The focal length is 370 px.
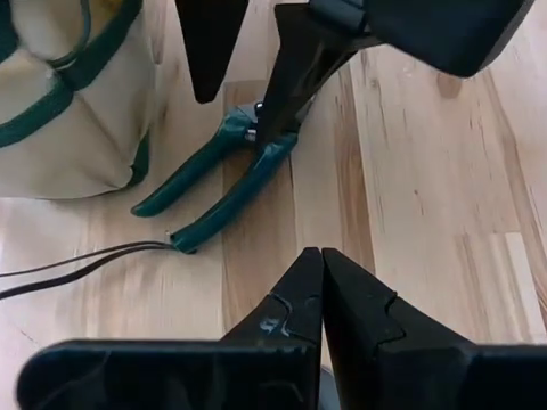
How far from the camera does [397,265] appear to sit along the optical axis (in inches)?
8.20

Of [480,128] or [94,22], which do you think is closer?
[94,22]

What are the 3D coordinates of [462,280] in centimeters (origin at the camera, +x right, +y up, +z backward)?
(10.6, -4.3, -20.3)

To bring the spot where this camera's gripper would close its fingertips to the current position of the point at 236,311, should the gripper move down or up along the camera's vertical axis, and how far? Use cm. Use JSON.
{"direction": "down", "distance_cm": 4.0}

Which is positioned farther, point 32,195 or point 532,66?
point 532,66

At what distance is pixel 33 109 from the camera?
0.450 feet

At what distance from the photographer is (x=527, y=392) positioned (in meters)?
0.035

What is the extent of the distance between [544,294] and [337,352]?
178mm

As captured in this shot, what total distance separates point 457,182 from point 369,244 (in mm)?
68

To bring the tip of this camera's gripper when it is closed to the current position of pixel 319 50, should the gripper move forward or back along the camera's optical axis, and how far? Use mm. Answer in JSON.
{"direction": "forward", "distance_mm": 26}

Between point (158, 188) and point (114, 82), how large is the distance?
0.076 meters

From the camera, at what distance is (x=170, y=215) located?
0.228 meters

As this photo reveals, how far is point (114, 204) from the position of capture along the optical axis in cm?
23.3

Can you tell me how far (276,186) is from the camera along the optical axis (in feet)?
0.752

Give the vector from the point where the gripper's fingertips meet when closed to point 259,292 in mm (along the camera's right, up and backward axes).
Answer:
(-22, -29, -100)

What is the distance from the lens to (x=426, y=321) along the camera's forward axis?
63 mm

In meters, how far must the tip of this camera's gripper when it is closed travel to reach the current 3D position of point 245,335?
0.053

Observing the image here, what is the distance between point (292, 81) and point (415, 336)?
0.120 m

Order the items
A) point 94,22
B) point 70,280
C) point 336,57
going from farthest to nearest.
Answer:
point 70,280
point 336,57
point 94,22

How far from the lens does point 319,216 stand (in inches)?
8.70

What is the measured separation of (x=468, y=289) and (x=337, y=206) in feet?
0.285

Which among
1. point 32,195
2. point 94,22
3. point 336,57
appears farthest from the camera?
point 32,195

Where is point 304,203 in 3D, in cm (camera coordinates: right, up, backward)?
(1.9, 0.1, -22.4)

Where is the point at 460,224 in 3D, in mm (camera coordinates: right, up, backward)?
(111, -12, -213)

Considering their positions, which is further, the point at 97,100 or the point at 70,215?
the point at 70,215

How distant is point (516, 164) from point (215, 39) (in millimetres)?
193

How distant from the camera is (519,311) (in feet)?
0.640
